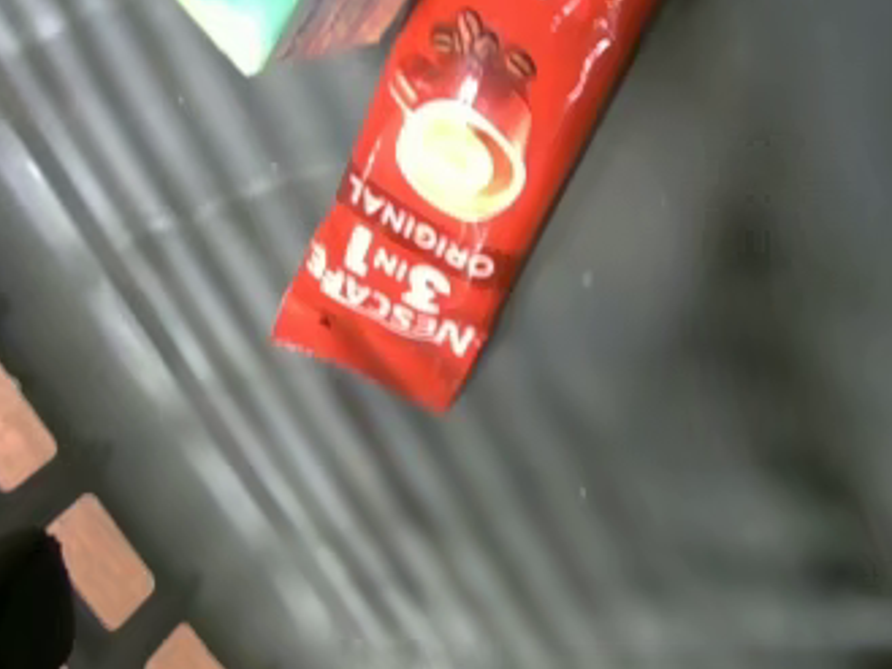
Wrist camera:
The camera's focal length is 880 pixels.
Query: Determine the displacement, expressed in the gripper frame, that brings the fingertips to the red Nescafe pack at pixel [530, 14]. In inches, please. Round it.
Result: Right 0in, then up 2in, then forward 2in
